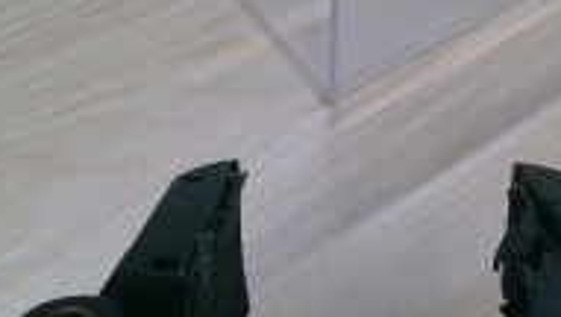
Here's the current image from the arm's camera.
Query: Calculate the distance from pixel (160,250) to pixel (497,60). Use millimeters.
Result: about 133 millimeters
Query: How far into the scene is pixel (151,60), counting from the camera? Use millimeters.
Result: about 186 millimeters
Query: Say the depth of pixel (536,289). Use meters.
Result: about 0.086 meters
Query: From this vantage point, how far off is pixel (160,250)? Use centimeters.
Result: about 7.8 centimeters
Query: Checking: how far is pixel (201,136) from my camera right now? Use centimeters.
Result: about 17.1 centimeters
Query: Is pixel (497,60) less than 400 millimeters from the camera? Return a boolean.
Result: true
